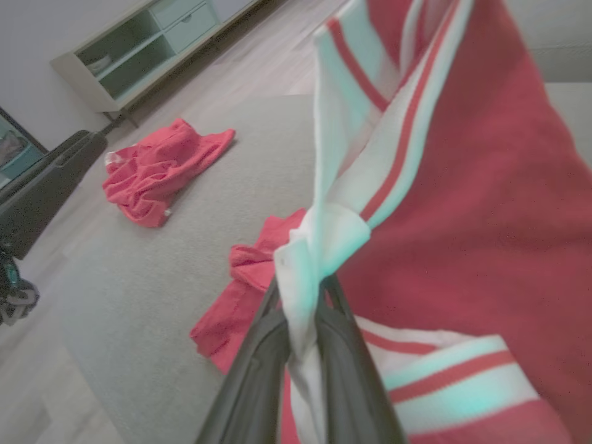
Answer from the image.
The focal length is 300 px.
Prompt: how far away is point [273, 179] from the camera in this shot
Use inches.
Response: roughly 13.7 in

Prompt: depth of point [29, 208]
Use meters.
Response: roughly 0.197 m

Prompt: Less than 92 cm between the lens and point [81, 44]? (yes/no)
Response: no

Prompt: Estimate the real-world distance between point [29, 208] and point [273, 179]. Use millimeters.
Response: roughly 215 mm

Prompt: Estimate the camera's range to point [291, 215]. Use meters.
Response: roughly 0.272 m

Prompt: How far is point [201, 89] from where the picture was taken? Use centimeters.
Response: roughly 200.7 cm

